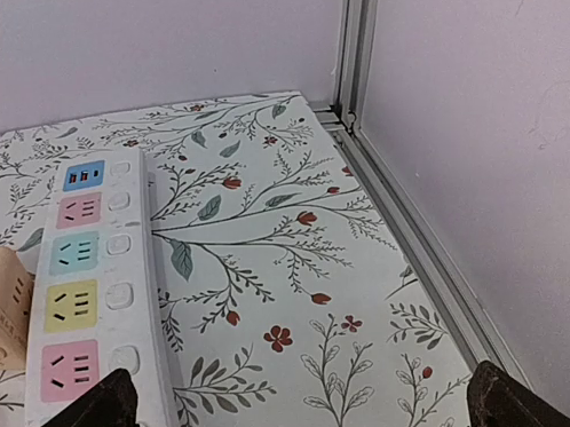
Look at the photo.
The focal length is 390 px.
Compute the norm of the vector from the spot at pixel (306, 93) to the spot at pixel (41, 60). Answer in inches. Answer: 12.7 in
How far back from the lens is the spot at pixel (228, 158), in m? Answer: 0.355 m
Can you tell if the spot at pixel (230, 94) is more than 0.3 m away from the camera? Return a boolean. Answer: true
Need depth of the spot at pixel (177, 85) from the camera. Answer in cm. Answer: 42.3 cm
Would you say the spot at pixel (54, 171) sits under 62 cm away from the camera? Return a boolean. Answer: true
